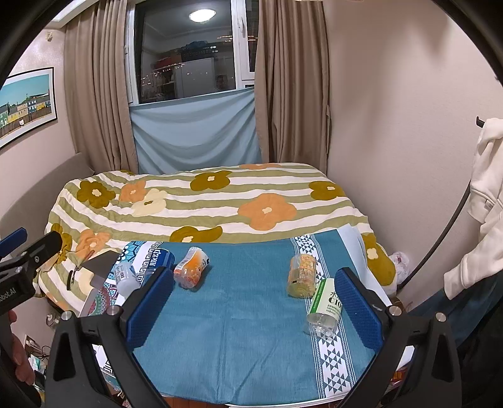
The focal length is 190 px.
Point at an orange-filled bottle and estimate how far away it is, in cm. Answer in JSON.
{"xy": [187, 272], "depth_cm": 38.1}
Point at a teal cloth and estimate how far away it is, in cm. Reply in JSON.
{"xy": [228, 340], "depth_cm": 30.4}
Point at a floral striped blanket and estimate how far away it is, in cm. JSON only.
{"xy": [247, 203], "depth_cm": 99.5}
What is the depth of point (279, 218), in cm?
89.1
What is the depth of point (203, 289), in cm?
40.2
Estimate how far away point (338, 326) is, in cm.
30.7
